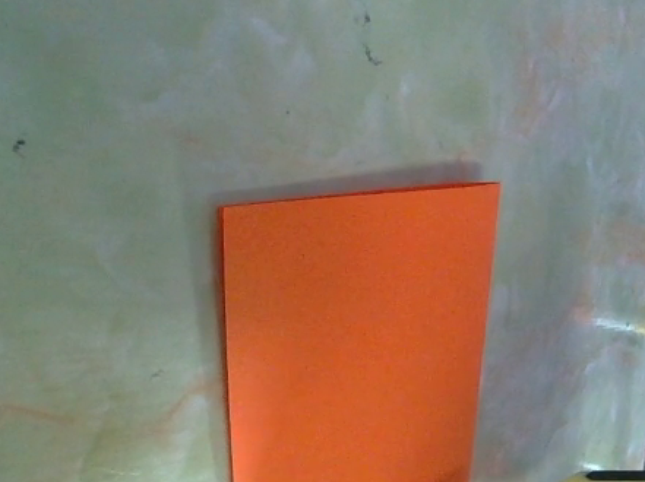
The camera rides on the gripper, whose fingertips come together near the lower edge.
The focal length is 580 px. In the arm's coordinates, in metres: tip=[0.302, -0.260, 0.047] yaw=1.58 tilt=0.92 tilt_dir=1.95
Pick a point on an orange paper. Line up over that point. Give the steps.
Orange paper: pixel (356, 292)
Going straight down, the gripper lands at: (223, 422)
Error right in the image ~ 0.039 m
Error up in the image ~ 0.021 m
Image right, in the arm's axes = (cos(yaw), sin(yaw)) = (cos(1.58), sin(1.58)) = (-0.009, 1.000)
Image up, in the arm's axes = (-sin(yaw), cos(yaw)) = (-1.000, -0.009)
Move = error right * image right + error up * image up = 0.039 * (-0.009, 1.000) + 0.021 * (-1.000, -0.009) = (-0.021, 0.039) m
New position = tip + move = (0.302, -0.260) + (-0.021, 0.039) = (0.281, -0.221) m
Length of the move = sqrt((-0.021)**2 + 0.039**2) = 0.044 m
Lined up before moving (within 0.02 m)? 0.044 >= 0.02, so no
